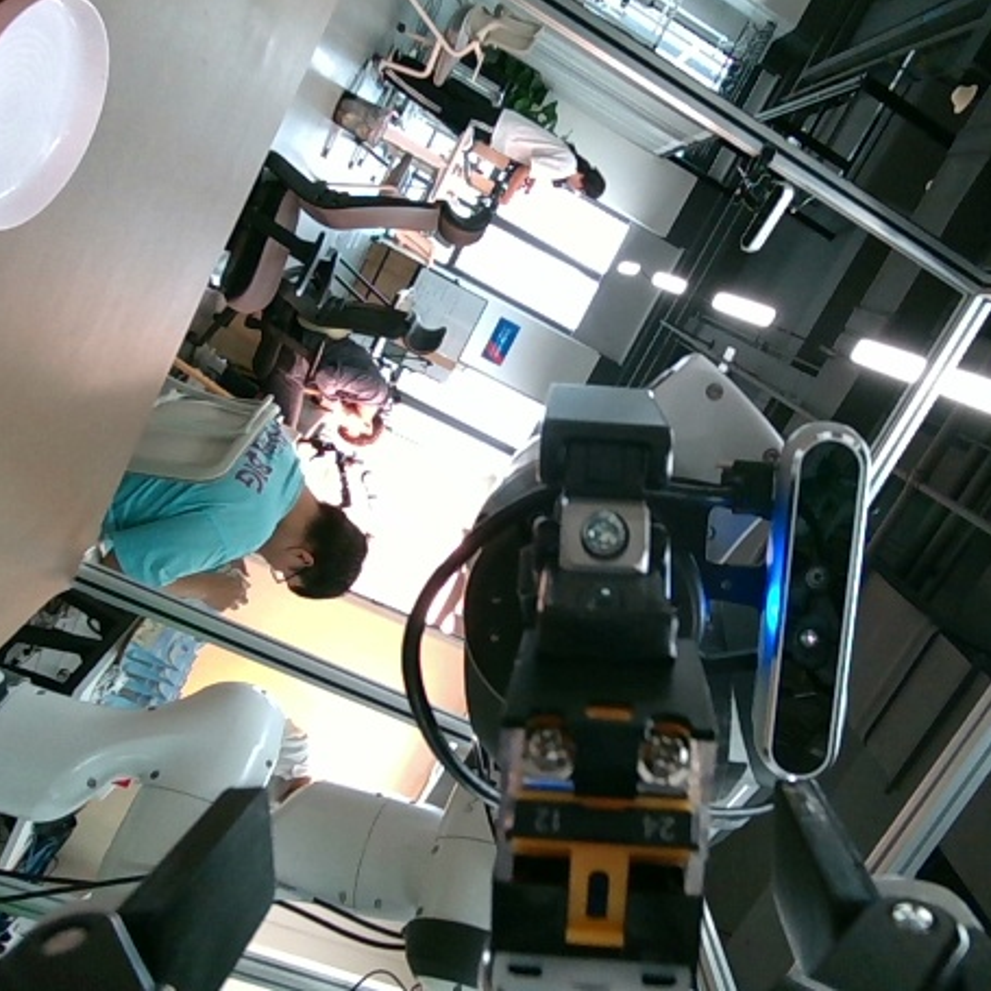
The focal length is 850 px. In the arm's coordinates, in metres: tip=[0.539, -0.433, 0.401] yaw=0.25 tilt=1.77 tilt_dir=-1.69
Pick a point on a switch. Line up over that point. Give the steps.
Switch: at (593, 828)
Spot straight below the gripper: left of the image
Error right in the image ≈ 0.037 m
Error up in the image ≈ 0.037 m
Image right, in the arm's axes = (cos(yaw), sin(yaw)) = (cos(0.25), sin(0.25)) = (0.969, 0.247)
Image up, in the arm's axes = (-sin(yaw), cos(yaw)) = (-0.247, 0.969)
Move = error right × image right + error up × image up = 0.037 × (0.969, 0.247) + 0.037 × (-0.247, 0.969) = (0.027, 0.045) m
New position = tip + move = (0.539, -0.433) + (0.027, 0.045) = (0.566, -0.388) m
Length of the move = √(0.027² + 0.045²) = 0.052 m
Lined up before the move (within 0.02 m)? 0.052 ≥ 0.02, so no
